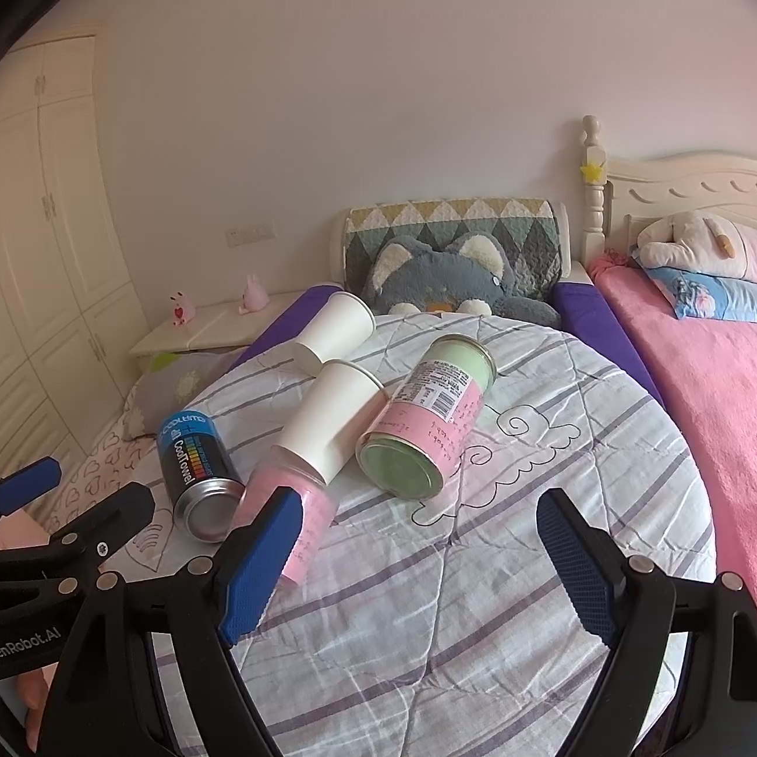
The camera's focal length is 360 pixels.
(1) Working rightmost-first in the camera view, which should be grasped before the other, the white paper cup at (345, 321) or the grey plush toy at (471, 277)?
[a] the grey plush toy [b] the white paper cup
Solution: [a]
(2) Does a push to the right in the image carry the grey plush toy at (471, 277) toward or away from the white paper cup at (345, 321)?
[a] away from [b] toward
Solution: [a]
